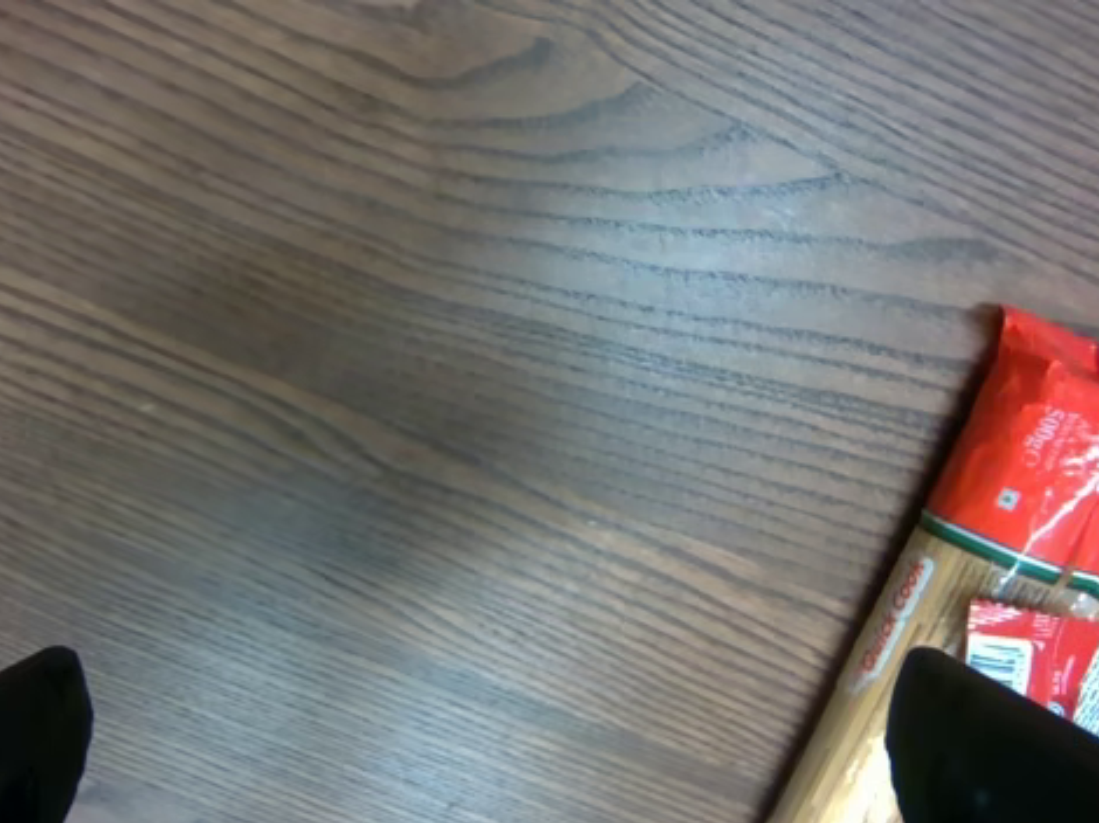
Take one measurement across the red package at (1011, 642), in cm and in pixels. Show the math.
Real size ≈ 3.7 cm
Edge pixels: (968, 626), (1085, 671)
Apparent size = √((1085 − 968)² + (671 − 626)²) = 125 px
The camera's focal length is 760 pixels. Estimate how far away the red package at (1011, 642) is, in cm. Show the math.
Depth = focal length × real size ÷ apparent size = 760 × 3.7 ÷ 125 = 22.5 cm
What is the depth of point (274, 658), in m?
0.26
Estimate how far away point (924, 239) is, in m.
0.23
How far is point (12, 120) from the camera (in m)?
0.22
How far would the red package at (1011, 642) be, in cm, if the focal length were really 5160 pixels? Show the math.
Depth = focal length × real size ÷ apparent size = 5160 × 3.7 ÷ 125 = 152.7 cm
